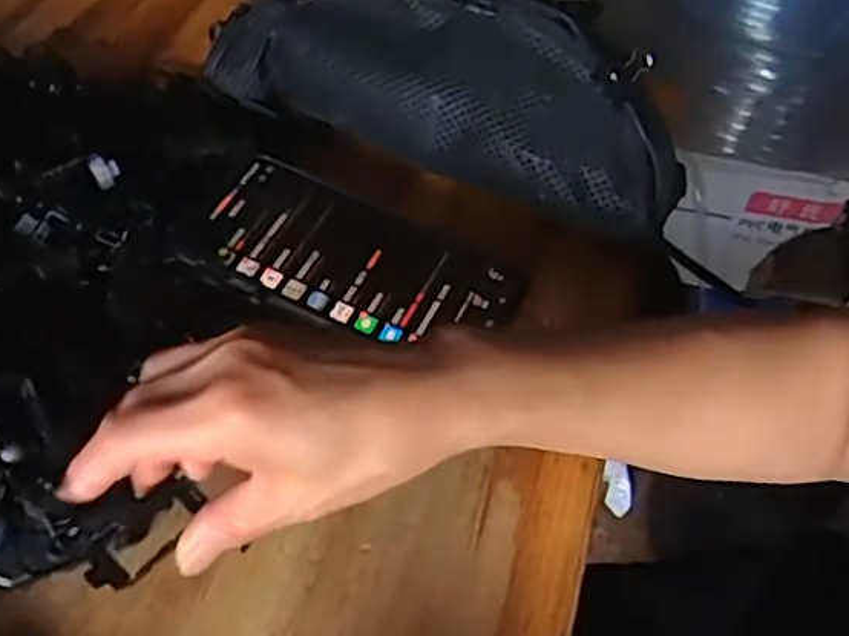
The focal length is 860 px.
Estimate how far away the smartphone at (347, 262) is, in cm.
43.0
